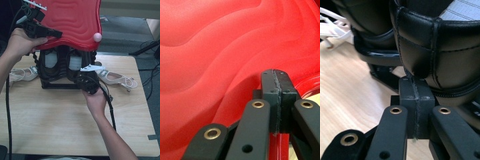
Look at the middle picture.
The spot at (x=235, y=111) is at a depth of 9.7 cm.
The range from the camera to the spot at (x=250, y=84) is 10.1 cm.
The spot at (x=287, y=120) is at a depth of 8.1 cm.
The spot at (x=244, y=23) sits 11.9 cm from the camera.
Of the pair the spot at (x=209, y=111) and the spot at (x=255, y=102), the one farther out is the spot at (x=209, y=111).
